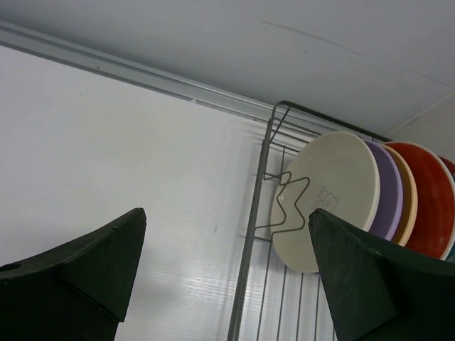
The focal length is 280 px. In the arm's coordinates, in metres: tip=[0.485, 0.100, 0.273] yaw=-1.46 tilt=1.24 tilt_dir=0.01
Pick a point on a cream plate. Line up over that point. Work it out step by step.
Cream plate: pixel (334, 192)
Where the gripper would land: (175, 257)
Offset right in the picture: about 0.187 m
Offset up in the picture: about 0.076 m
Picture right, in the arm's axes = (cos(yaw), sin(yaw)) = (cos(-1.46), sin(-1.46)) = (0.111, -0.994)
Picture up, in the arm's axes = (-sin(yaw), cos(yaw)) = (0.994, 0.111)
Move = offset right * picture right + offset up * picture up = 0.187 * (0.111, -0.994) + 0.076 * (0.994, 0.111) = (0.096, -0.177) m
New position = tip + move = (0.485, 0.100) + (0.096, -0.177) = (0.581, -0.077) m
Length of the move = sqrt(0.096^2 + (-0.177)^2) = 0.201 m
Lined up before moving (within 0.02 m)? 0.201 >= 0.02, so no
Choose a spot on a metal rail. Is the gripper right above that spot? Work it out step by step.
Metal rail: pixel (142, 71)
Where the gripper would land: (175, 257)
Offset right in the picture: about -0.079 m
Offset up in the picture: about 0.312 m
Picture right, in the arm's axes = (cos(yaw), sin(yaw)) = (cos(-1.46), sin(-1.46)) = (0.111, -0.994)
Picture up, in the arm's axes = (-sin(yaw), cos(yaw)) = (0.994, 0.111)
Move = offset right * picture right + offset up * picture up = -0.079 * (0.111, -0.994) + 0.312 * (0.994, 0.111) = (0.301, 0.113) m
New position = tip + move = (0.485, 0.100) + (0.301, 0.113) = (0.786, 0.213) m
Length of the move = sqrt(0.301^2 + 0.113^2) = 0.322 m
Lined up (within 0.02 m)? 0.322 >= 0.02, so no
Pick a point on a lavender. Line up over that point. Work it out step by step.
Lavender: pixel (392, 192)
Where the gripper would land: (175, 257)
Offset right in the picture: about 0.216 m
Offset up in the picture: about 0.059 m
Picture right, in the arm's axes = (cos(yaw), sin(yaw)) = (cos(-1.46), sin(-1.46)) = (0.111, -0.994)
Picture up, in the arm's axes = (-sin(yaw), cos(yaw)) = (0.994, 0.111)
Move = offset right * picture right + offset up * picture up = 0.216 * (0.111, -0.994) + 0.059 * (0.994, 0.111) = (0.083, -0.208) m
New position = tip + move = (0.485, 0.100) + (0.083, -0.208) = (0.568, -0.108) m
Length of the move = sqrt(0.083^2 + (-0.208)^2) = 0.224 m
Lined up before moving (within 0.02 m)? 0.224 >= 0.02, so no
